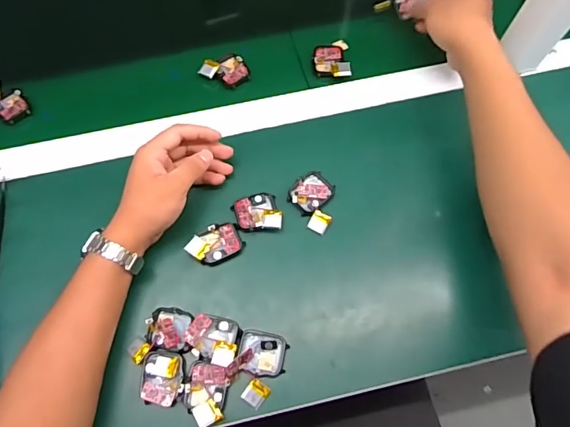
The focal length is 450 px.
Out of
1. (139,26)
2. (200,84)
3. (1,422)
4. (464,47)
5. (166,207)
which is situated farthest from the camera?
(139,26)

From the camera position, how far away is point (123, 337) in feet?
1.356

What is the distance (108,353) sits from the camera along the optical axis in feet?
1.315

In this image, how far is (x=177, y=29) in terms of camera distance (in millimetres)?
1190

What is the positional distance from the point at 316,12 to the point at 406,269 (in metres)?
1.003

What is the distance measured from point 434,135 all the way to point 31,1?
3.275 ft

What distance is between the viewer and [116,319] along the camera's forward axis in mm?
408

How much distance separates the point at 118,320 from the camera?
412 millimetres

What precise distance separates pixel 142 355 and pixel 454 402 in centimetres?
93.2

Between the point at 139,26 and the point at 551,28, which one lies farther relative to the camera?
the point at 139,26

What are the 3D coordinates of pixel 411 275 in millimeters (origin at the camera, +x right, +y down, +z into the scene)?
(129, 63, 470)

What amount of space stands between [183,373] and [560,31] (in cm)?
52.1

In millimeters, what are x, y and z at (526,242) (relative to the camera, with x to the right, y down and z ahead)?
(202, 24, 390)

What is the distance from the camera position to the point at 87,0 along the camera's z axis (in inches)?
42.40

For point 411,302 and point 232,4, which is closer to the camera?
point 411,302

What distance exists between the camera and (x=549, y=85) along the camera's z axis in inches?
22.21

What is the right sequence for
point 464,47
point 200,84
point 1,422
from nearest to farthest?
1. point 1,422
2. point 464,47
3. point 200,84

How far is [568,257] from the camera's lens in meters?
0.363

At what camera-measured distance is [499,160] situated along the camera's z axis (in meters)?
0.418

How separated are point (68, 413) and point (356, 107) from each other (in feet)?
1.389

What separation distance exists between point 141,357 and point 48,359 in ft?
0.270

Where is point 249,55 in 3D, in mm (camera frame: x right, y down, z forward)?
(-44, -196, 553)

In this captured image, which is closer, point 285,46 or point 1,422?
point 1,422
